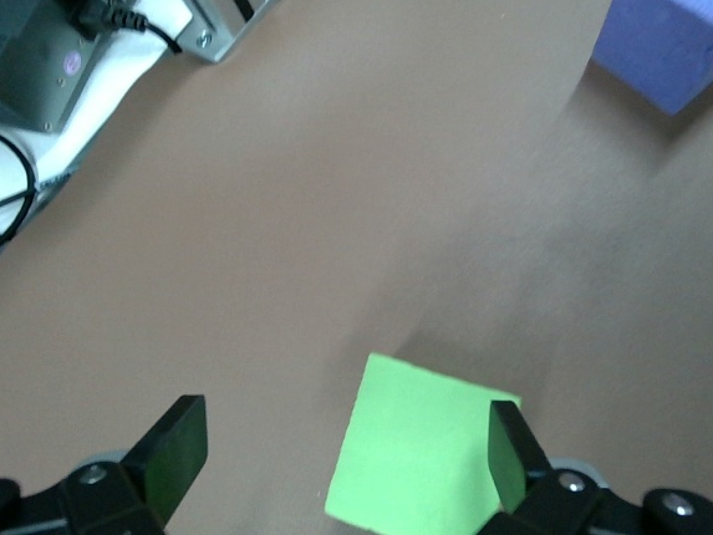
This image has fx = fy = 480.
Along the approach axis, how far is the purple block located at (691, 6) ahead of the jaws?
approx. 66 millimeters

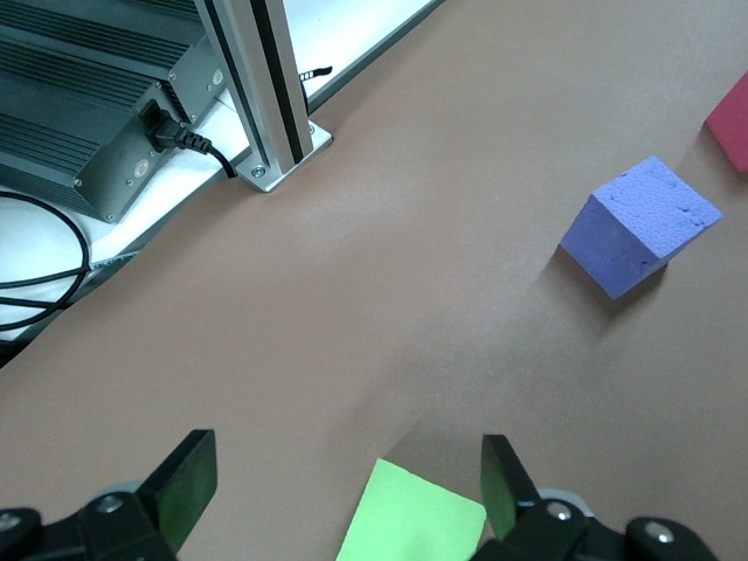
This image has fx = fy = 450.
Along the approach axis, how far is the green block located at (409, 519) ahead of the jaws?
approx. 51 millimeters

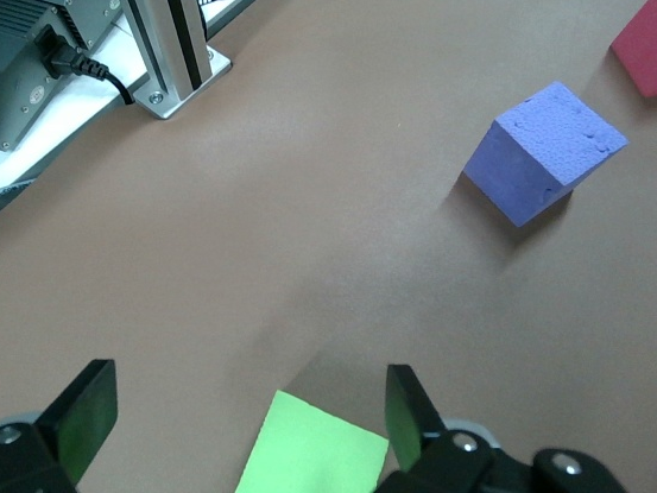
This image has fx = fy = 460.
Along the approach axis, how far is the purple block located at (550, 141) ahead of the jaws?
approx. 134 millimeters

